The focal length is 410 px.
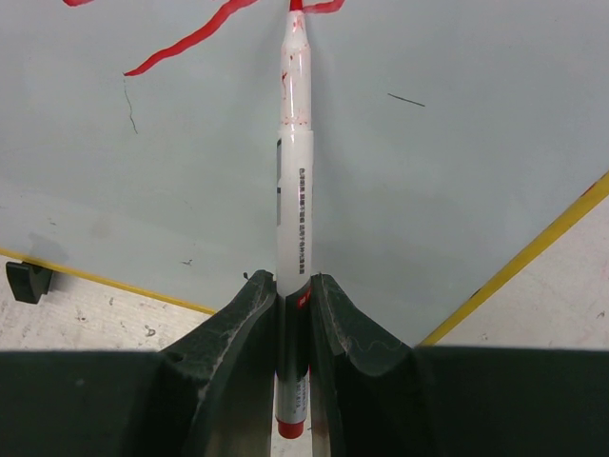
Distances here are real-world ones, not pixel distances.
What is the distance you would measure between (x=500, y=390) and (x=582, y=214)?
0.138 meters

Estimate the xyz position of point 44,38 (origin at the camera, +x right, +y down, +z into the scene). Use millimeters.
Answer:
(-83, -60, 129)

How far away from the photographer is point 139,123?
14.9 centimetres

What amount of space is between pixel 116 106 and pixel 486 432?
0.152 metres

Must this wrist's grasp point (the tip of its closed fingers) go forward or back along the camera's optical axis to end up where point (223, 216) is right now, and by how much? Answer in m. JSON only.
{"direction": "forward", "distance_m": 0.031}

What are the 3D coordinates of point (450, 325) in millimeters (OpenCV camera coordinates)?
(75, 49, 211)

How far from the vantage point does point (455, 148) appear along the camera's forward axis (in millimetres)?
132

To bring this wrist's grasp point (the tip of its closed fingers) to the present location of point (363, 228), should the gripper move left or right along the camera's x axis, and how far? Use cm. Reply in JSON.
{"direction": "right", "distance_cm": 2.8}

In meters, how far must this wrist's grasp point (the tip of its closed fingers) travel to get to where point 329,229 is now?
0.033

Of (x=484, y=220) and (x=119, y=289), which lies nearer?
(x=484, y=220)

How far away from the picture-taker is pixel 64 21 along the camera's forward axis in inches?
4.84

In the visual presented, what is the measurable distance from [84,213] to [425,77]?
0.166m

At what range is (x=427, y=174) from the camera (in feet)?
0.467

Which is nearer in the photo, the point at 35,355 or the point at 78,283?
the point at 35,355

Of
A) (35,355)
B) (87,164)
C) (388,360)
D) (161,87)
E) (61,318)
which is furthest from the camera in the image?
(61,318)

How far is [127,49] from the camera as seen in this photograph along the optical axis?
0.127 metres

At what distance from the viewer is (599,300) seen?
0.951ft

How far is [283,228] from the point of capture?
116 mm

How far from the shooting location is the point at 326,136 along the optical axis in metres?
0.138

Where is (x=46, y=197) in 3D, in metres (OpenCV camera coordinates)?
(-0.122, -0.015, 0.193)

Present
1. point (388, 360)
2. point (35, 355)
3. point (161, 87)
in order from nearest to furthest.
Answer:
point (35, 355) → point (388, 360) → point (161, 87)

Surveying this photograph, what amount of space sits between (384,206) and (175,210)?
0.301 ft

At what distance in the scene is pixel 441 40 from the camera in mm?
108

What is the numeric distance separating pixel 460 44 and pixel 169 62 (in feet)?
0.279

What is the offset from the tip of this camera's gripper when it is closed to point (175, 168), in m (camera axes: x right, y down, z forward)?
(-0.047, -0.042, 0.013)

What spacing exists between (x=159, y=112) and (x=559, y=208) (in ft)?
0.467

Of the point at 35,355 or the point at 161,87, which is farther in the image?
the point at 161,87
